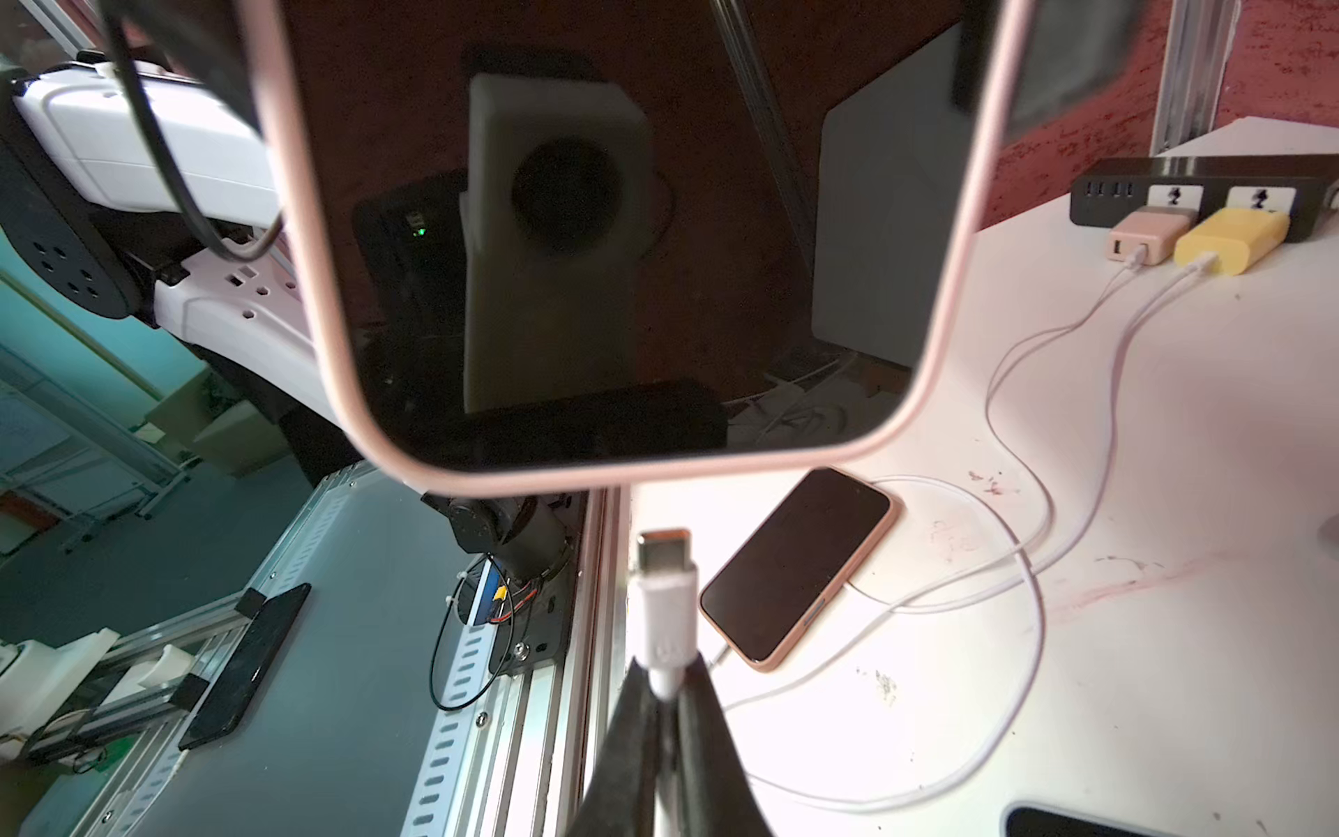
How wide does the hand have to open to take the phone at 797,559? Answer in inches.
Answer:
2.8 in
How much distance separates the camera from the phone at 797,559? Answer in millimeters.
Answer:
335 mm
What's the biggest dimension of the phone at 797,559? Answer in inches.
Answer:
5.8 in
